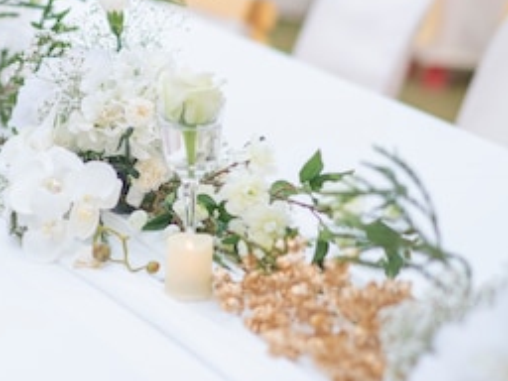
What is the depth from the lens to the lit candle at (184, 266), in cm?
196.3
